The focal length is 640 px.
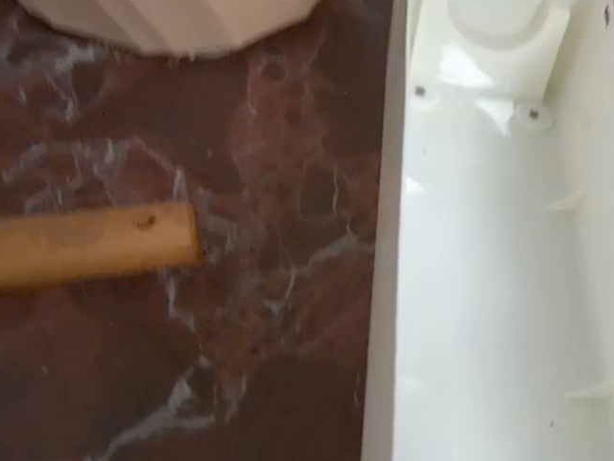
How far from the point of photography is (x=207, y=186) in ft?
0.953

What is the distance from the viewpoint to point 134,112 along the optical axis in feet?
1.018

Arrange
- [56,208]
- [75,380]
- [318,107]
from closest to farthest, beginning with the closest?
[75,380] → [56,208] → [318,107]

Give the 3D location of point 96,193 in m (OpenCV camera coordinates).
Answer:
(-0.073, -0.012, 0.291)

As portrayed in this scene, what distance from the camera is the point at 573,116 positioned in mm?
268

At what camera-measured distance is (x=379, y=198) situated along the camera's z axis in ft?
0.923

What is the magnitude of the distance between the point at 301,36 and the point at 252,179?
0.080 metres

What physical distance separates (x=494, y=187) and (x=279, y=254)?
9.2cm

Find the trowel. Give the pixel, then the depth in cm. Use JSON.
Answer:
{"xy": [27, 249], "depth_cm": 25.4}

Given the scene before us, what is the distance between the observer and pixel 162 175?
0.294 m

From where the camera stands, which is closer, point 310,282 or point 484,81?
point 310,282

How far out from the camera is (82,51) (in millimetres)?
327

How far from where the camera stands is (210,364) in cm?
25.3

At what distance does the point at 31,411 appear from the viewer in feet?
0.819

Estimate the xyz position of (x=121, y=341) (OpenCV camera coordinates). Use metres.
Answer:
(-0.059, 0.038, 0.260)

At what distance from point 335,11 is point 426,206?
4.80 inches

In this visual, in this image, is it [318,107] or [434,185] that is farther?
[318,107]

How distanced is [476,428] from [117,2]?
20.4 centimetres
